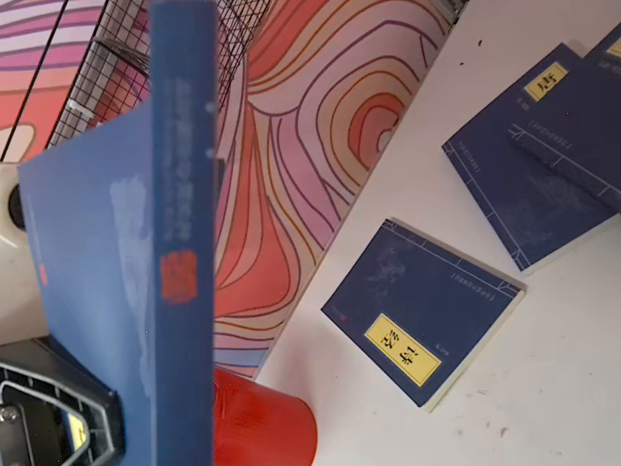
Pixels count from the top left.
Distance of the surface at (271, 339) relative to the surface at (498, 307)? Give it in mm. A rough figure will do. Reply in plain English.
Close to 357 mm.
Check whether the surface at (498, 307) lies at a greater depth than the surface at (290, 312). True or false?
False
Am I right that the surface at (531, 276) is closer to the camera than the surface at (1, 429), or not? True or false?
False
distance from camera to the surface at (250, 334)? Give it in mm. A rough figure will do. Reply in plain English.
The camera is 714 mm from the surface at (250, 334).
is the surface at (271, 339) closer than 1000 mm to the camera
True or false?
True
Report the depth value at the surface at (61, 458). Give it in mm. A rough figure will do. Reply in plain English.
Approximately 157 mm.
